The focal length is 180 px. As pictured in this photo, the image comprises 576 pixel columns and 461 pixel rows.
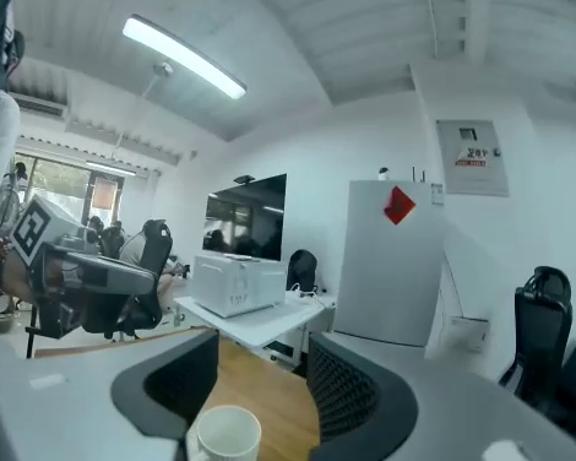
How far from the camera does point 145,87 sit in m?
1.39

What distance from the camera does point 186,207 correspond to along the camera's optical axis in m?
3.21

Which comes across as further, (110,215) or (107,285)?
(110,215)

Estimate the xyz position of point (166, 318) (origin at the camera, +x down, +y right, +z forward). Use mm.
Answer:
(1143, -1566, 1925)

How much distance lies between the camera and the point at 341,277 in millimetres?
984

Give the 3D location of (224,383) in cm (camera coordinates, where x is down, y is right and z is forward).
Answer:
(37.9, -14.6, 35.4)

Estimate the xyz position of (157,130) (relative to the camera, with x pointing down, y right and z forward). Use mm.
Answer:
(-1838, -2259, 2590)

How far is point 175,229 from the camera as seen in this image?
3.35 metres

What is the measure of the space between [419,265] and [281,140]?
1.98 metres

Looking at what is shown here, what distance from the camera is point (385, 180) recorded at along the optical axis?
950 mm

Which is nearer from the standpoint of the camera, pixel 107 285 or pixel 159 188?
pixel 107 285

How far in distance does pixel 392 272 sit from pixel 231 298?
0.80 metres

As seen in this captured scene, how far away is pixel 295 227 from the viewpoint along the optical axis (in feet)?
6.23

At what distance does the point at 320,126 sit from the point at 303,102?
1.635 feet

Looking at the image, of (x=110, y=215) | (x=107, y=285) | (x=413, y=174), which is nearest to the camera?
(x=107, y=285)

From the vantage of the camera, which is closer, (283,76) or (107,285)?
(107,285)

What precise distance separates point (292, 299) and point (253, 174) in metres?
1.74

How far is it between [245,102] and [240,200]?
1379 mm

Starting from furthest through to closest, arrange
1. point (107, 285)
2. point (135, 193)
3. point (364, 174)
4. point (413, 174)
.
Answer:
point (135, 193), point (364, 174), point (413, 174), point (107, 285)

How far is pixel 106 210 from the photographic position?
327.1 centimetres

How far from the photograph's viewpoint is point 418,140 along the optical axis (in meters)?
1.32

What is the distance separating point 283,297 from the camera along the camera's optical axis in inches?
41.50

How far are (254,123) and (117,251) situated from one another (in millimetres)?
2563
